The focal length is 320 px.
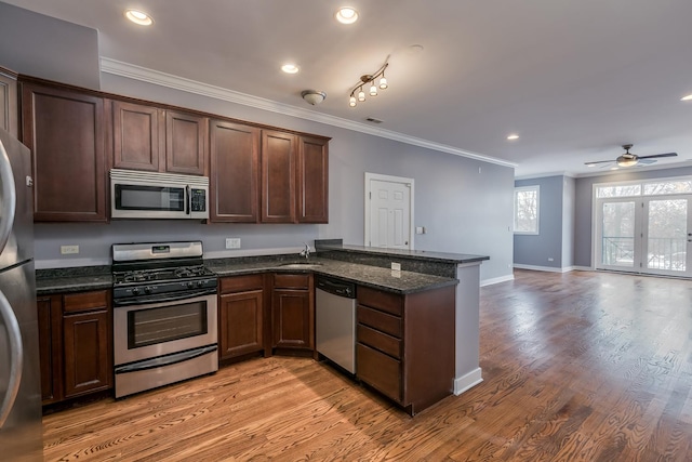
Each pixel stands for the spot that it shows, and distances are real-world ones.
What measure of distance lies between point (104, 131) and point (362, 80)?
2312 millimetres

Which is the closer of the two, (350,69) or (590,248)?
(350,69)

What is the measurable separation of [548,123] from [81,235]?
5.68m

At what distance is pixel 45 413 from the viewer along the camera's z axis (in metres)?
2.26

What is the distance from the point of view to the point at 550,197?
28.3 feet

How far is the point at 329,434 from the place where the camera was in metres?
2.08

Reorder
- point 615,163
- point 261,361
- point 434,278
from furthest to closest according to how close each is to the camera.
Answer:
point 615,163
point 261,361
point 434,278

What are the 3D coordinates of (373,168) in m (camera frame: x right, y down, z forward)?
(0.42, -0.95, 4.80)

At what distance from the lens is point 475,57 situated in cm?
273

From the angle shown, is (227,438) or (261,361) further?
(261,361)

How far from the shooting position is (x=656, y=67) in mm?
2879

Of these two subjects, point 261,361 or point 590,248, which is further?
point 590,248

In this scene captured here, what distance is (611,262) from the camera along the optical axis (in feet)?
27.5

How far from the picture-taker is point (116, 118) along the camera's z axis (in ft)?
8.66

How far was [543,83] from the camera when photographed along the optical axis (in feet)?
10.6

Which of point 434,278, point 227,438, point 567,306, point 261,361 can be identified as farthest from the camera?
point 567,306

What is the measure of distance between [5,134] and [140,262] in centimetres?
176

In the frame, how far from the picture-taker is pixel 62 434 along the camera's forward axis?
2.06m

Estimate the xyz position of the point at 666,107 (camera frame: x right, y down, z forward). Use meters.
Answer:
(3.91, -1.50, 3.88)

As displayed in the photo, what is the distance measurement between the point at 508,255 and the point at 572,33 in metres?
5.80

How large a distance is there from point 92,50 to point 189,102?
886 mm

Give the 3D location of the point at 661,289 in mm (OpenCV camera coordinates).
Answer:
(6246, 1157, 6293)

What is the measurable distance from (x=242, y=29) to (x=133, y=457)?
2931mm
